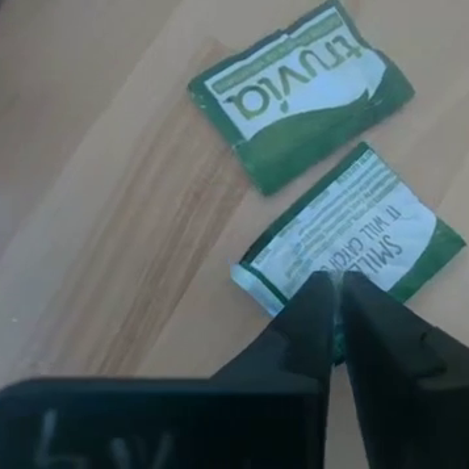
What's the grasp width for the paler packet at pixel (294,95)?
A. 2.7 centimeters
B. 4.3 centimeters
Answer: B. 4.3 centimeters
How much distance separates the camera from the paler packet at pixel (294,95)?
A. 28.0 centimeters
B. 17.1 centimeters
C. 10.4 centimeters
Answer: C. 10.4 centimeters
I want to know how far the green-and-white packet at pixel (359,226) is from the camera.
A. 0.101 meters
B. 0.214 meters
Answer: A. 0.101 meters
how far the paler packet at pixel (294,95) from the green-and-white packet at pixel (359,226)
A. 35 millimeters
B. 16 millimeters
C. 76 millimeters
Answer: A. 35 millimeters
